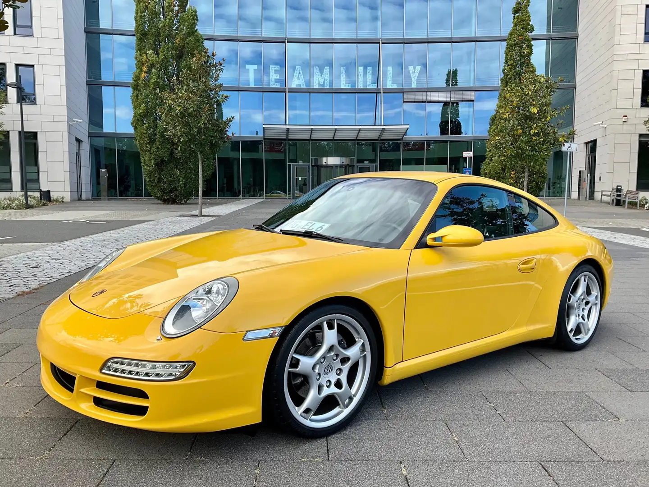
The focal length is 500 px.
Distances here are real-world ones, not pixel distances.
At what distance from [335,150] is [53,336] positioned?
32.6 meters

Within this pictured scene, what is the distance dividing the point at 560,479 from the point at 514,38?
2634 cm

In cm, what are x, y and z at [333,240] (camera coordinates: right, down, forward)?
(5, -2, 305)

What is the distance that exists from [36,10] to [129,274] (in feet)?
102

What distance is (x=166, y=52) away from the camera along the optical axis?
2427cm

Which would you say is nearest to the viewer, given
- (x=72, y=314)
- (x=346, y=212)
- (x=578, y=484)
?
(x=578, y=484)

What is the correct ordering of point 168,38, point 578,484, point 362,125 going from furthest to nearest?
point 362,125
point 168,38
point 578,484

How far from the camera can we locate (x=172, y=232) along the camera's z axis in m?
13.0

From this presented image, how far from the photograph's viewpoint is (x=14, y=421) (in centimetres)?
268

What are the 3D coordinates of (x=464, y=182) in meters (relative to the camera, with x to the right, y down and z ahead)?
(0.96, -0.42, 3.43)

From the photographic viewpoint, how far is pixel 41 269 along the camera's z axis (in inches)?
292

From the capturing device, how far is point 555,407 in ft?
9.80

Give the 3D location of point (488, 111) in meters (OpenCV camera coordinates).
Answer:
(10.73, -8.66, 32.62)

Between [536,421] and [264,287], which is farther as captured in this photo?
[536,421]

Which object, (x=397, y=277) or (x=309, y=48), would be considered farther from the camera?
(x=309, y=48)

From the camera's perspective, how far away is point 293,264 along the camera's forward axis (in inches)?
101

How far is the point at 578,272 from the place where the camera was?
12.9 ft

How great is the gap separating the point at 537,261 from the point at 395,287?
1424 millimetres

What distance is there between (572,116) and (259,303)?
36.6 metres

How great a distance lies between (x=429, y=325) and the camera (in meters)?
2.92

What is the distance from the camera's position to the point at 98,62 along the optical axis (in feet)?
106

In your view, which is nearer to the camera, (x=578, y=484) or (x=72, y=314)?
(x=578, y=484)

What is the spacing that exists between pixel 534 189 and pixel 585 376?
24.3 metres
